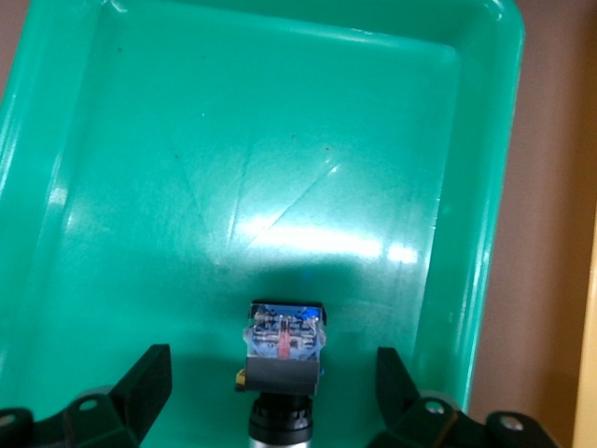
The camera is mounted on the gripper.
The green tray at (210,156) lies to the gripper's left.
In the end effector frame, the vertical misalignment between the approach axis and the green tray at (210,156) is 9.3 cm up.
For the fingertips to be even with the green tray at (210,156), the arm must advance 4.8 cm.
